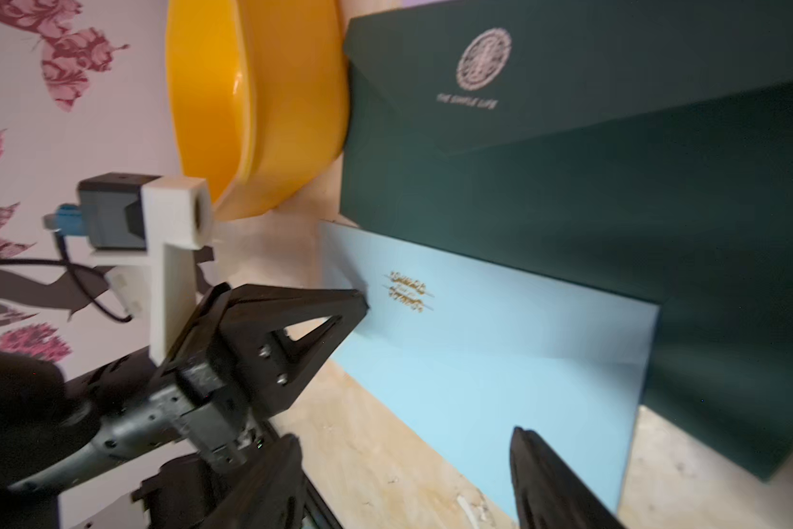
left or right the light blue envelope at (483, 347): right
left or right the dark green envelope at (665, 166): right
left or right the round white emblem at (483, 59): right
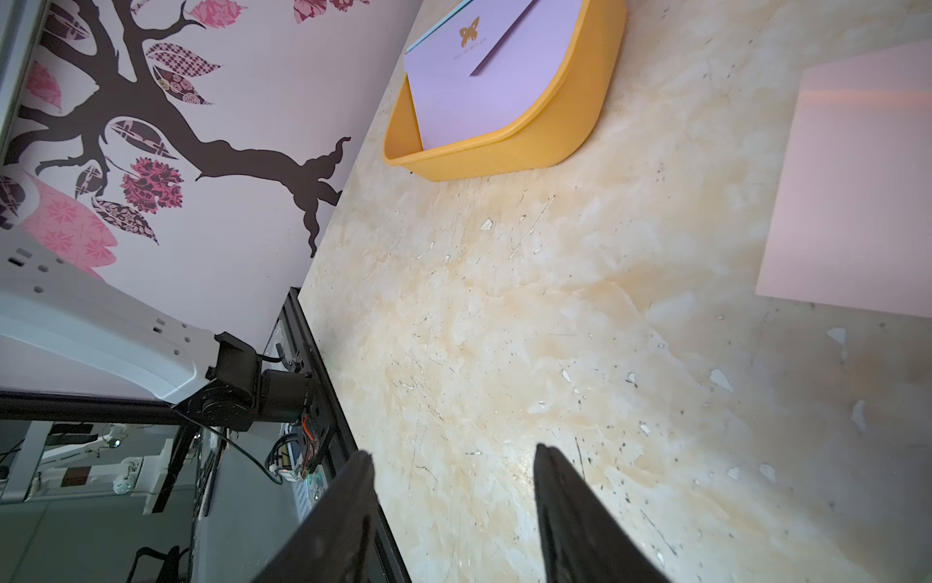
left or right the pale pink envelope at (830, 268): right
